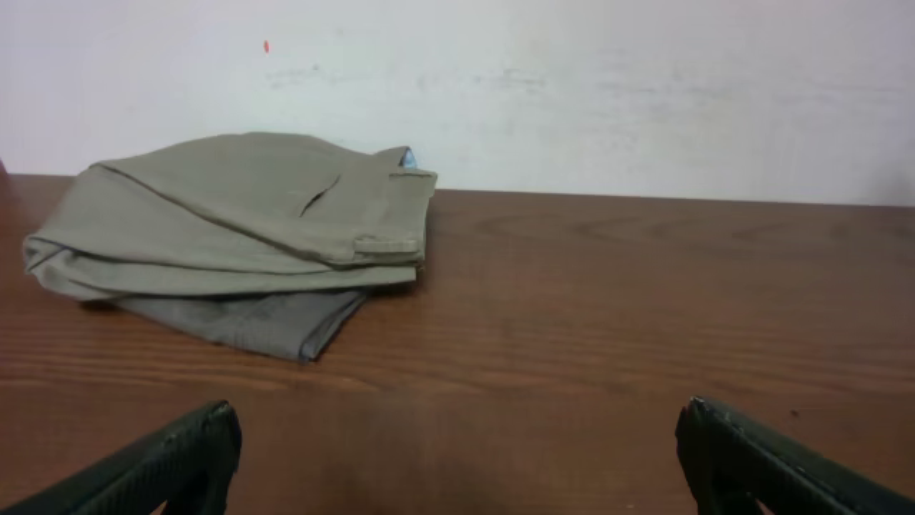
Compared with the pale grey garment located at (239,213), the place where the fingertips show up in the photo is lower.
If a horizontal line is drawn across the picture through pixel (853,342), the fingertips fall below it.
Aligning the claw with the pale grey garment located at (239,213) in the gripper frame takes 18.2 cm to the left and 6.3 cm down.
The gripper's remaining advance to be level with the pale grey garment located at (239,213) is 28.8 cm.
